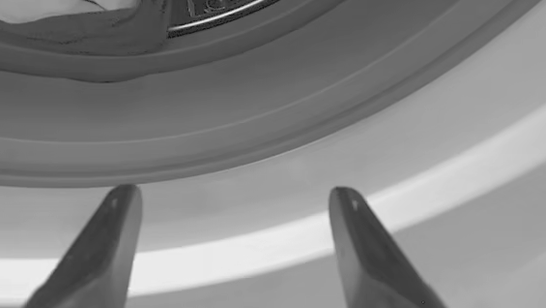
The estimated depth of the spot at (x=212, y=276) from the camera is 9.7 in.
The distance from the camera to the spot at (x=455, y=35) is 6.4 in.
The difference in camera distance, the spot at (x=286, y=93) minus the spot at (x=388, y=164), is -1.8 in.
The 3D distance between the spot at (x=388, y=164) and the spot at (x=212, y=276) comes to 4.2 in.
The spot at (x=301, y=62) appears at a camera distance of 7.2 in.
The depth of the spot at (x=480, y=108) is 8.0 in.
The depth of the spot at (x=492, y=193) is 9.1 in.
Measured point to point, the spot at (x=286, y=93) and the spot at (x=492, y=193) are 4.8 in apart.
